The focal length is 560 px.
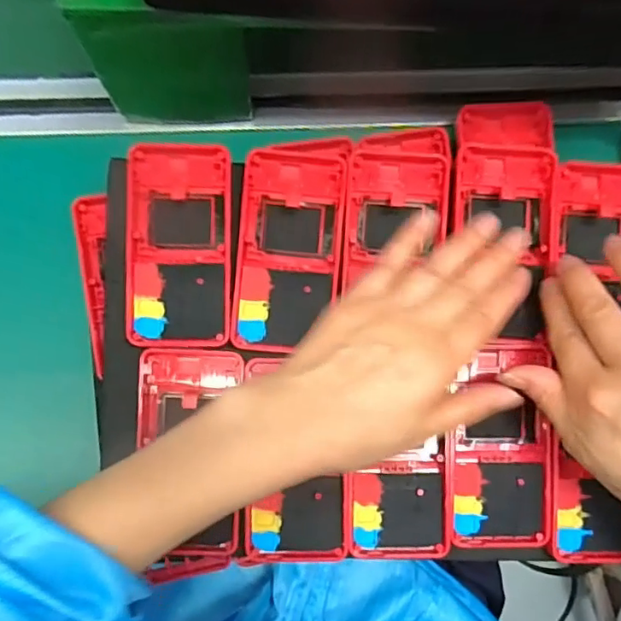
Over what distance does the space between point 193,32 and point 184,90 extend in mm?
41

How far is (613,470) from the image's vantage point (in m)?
0.281

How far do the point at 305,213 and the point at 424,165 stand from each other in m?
0.081

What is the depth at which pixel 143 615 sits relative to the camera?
15.55 inches

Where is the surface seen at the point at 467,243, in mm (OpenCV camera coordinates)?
(84, -32, 318)

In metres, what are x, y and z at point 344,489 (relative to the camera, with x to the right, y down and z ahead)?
(0.020, 0.109, 0.325)

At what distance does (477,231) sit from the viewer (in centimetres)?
32.3

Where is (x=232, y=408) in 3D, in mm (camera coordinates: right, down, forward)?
(-38, 50, 272)

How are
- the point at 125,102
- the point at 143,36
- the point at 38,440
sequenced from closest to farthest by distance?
the point at 143,36 → the point at 125,102 → the point at 38,440

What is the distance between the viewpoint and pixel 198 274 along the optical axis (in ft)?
1.161

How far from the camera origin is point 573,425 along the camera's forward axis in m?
0.294

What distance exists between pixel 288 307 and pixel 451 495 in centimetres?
15.2

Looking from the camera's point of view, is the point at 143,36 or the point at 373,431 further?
the point at 143,36

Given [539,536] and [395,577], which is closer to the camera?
[539,536]

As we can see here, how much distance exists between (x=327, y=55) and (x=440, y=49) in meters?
0.097

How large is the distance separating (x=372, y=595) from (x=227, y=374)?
0.204m

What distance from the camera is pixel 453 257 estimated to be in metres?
0.314

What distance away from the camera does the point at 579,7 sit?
507mm

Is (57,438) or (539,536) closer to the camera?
(539,536)

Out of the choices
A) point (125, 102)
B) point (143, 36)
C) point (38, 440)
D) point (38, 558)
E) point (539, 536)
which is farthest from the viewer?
point (38, 440)

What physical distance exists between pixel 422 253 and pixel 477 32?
12.14 inches

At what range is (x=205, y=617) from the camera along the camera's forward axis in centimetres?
39.8

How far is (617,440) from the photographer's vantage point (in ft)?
0.904
